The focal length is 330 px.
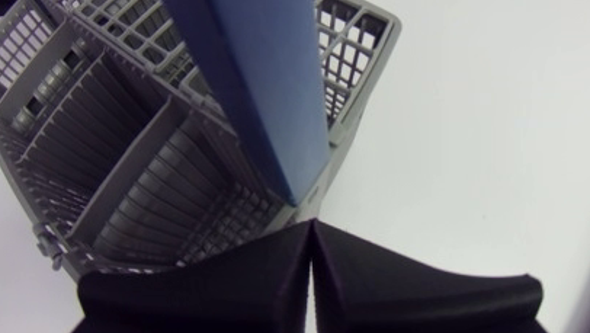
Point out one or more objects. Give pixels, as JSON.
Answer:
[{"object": "handle", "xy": [250, 55]}]

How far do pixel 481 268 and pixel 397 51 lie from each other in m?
0.182

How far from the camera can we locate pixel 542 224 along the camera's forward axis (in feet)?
0.653

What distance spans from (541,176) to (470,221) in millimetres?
80

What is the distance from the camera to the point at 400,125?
0.754 ft

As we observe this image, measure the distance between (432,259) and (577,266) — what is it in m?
0.138

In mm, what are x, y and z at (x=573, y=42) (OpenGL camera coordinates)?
(313, 133, -254)

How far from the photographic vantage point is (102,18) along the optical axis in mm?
140

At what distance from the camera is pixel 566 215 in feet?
0.653

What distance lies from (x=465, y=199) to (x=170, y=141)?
0.192 m

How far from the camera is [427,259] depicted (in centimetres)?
19.9

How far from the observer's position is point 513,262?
19.3cm

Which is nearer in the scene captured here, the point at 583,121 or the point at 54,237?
the point at 54,237

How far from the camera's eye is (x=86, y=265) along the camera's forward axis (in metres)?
0.098

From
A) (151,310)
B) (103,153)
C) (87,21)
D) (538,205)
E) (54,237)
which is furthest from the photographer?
(538,205)

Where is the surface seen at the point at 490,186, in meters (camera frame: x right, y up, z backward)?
(0.142, -0.017, -0.212)

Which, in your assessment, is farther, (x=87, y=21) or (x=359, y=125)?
(x=359, y=125)

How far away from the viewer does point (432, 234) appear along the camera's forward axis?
0.669ft
